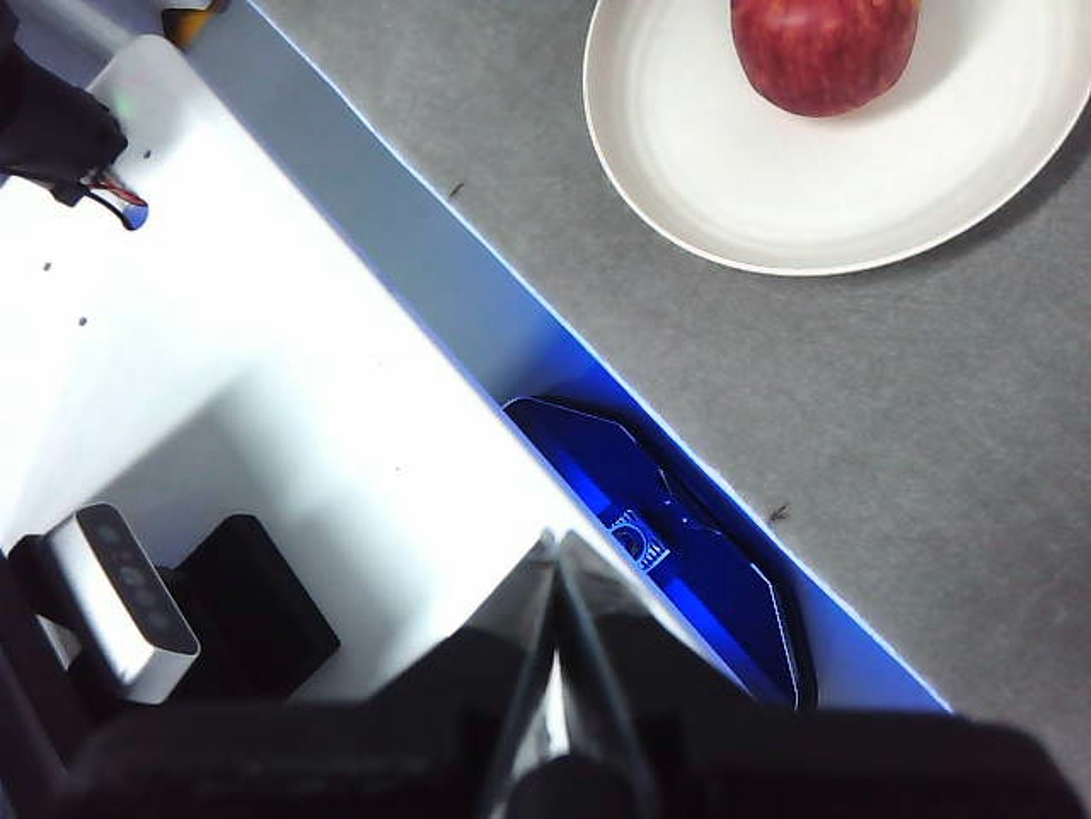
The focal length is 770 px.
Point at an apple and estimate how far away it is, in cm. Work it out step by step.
Pixel: (825, 48)
Edges: (740, 58), (909, 58)
Size in pixels = 909 - 740 = 169 px
Physical size ≈ 6.2 cm
Depth = focal length * physical size / size in pixels = 770 * 6.2 / 169 = 28.2 cm
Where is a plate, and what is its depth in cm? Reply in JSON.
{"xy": [750, 186], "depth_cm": 33.2}
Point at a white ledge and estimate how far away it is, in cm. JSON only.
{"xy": [258, 393], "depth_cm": 39.2}
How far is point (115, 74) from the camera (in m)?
0.472
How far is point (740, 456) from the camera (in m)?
0.319
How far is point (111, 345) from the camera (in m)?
0.432
